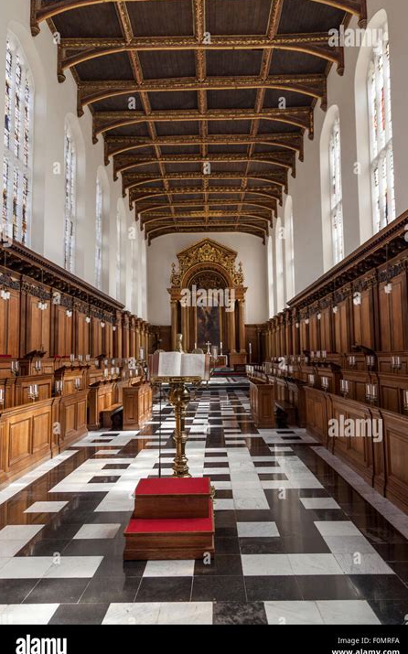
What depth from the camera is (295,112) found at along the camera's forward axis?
15400 mm

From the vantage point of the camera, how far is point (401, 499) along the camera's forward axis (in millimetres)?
4867

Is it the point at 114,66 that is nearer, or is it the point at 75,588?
the point at 75,588

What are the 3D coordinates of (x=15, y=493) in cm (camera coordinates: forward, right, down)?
(575, -230, 203)

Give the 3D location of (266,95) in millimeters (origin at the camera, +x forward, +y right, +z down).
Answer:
(15145, 2043, -7544)

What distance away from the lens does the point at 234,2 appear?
1090cm

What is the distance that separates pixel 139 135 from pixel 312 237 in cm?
771

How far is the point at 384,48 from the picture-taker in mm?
9487

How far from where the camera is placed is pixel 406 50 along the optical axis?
24.9ft

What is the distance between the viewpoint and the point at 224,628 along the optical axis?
281 centimetres

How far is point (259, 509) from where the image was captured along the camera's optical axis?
500 cm

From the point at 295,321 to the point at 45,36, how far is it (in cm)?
1250

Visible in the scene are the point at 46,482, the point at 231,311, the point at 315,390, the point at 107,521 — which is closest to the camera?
the point at 107,521

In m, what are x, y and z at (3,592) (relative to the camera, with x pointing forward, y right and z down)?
(3.34, -1.42, 1.87)

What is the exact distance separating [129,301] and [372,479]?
18801 mm

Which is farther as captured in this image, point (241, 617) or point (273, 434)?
point (273, 434)

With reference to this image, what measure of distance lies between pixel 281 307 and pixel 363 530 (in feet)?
66.7

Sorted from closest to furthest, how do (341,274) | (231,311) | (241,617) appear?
1. (241,617)
2. (341,274)
3. (231,311)

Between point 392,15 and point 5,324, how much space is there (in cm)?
909

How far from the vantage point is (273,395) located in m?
10.4

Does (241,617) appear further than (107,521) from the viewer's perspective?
No

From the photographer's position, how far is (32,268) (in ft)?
33.1

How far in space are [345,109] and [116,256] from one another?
1104 centimetres
